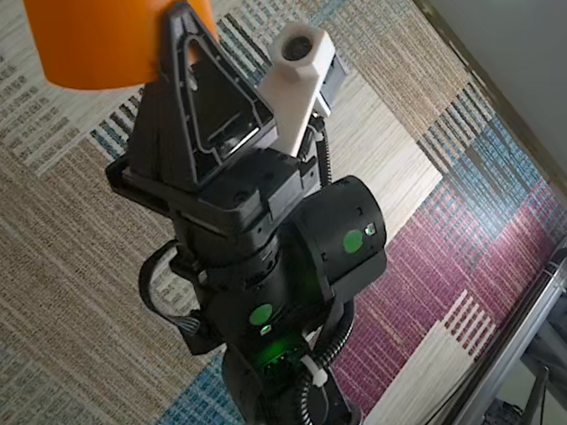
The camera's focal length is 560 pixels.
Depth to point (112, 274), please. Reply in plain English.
From the lens, point (112, 274) is about 72.9 cm away.
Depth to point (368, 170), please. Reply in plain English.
From the lens, point (368, 170) is about 78.0 cm away.
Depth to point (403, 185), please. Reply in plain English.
From the lens, point (403, 185) is about 79.1 cm away.
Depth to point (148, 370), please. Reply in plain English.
From the lens, point (148, 370) is about 74.3 cm away.
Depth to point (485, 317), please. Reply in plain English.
From the lens, point (485, 317) is about 83.6 cm away.
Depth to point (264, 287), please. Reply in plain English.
From the lens, point (264, 287) is about 37.3 cm away.
